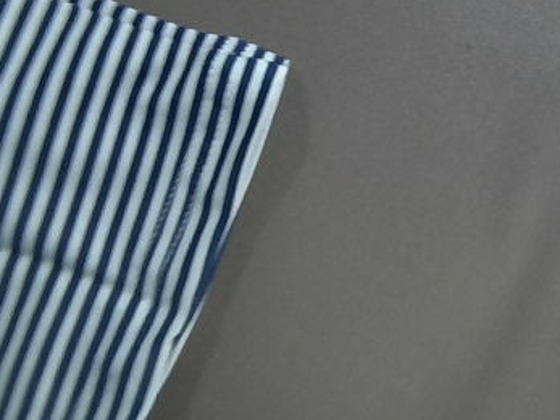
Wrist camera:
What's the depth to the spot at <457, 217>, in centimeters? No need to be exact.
About 23 centimeters.
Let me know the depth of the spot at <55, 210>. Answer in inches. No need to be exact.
About 9 inches.
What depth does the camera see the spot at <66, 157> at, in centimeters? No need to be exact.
About 23 centimeters.
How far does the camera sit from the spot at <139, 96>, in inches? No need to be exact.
About 9 inches.
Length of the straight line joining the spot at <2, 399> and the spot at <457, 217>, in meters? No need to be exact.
About 0.14 meters.
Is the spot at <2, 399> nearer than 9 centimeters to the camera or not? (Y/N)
N.
